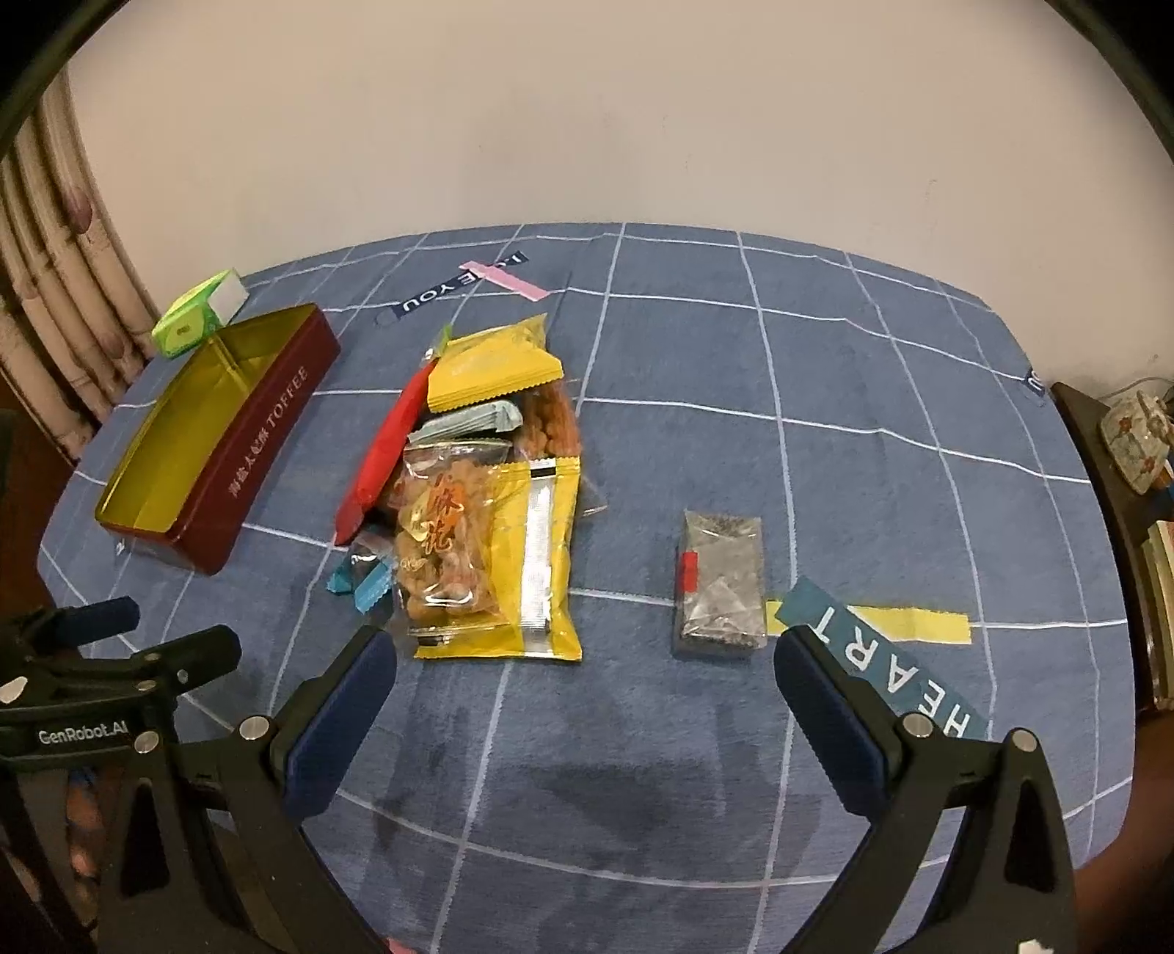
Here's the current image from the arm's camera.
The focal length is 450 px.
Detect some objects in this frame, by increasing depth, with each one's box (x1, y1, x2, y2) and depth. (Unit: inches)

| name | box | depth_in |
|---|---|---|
| silver snack packet | [674, 511, 768, 655] | 6.7 |
| clear snack bag | [380, 440, 511, 633] | 7.5 |
| blue candy wrapper | [326, 525, 395, 614] | 7.7 |
| yellow snack packet | [415, 458, 582, 661] | 7.7 |
| red snack packet | [334, 359, 437, 545] | 8.5 |
| silver snack packet | [407, 400, 523, 445] | 8.9 |
| yellow snack packet | [428, 313, 564, 412] | 9.0 |
| clear snack bag | [514, 380, 607, 517] | 9.7 |

